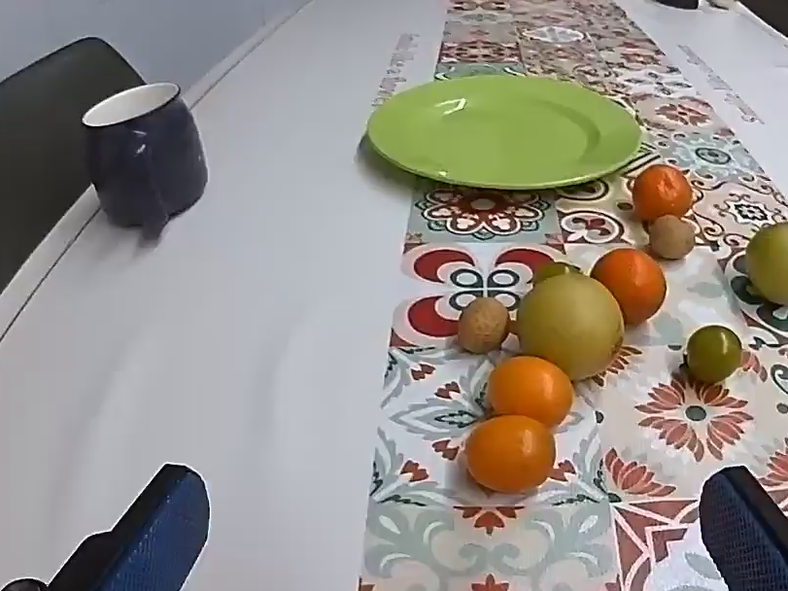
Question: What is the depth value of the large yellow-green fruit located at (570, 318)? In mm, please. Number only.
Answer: 259

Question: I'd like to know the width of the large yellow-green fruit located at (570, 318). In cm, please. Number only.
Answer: 5

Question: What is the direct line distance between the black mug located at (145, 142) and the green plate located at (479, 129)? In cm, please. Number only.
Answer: 27

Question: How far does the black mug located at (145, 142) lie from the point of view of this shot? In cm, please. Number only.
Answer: 36

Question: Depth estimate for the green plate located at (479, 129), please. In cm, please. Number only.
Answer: 49

